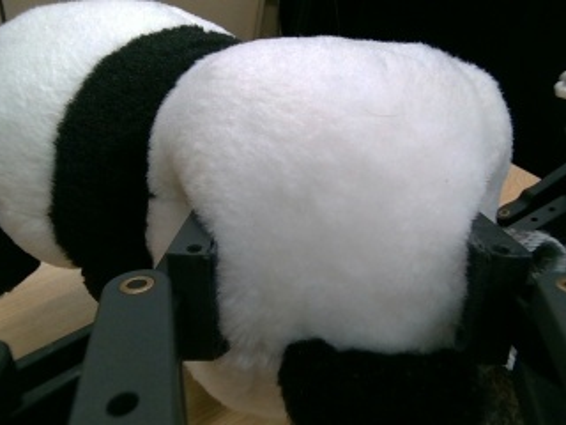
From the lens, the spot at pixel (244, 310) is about 3 inches away.
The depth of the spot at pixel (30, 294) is 9 inches.
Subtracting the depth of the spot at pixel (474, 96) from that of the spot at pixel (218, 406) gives 5 inches.
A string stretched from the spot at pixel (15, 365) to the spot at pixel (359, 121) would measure 3 inches.
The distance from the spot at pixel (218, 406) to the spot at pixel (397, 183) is 7 inches.
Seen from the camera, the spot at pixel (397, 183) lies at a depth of 3 inches.
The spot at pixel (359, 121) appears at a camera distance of 3 inches.
